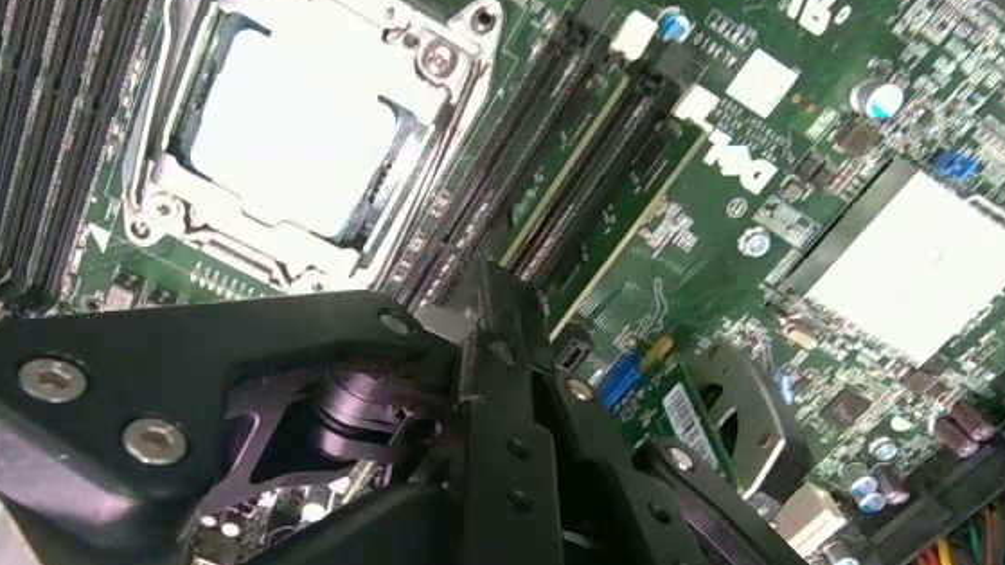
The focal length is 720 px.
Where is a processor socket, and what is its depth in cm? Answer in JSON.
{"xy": [324, 99], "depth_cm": 17.3}
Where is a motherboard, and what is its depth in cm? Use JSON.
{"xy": [734, 132], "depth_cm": 18.0}
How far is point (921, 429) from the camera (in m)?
0.223
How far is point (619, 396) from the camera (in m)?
0.209
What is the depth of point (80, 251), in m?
0.204
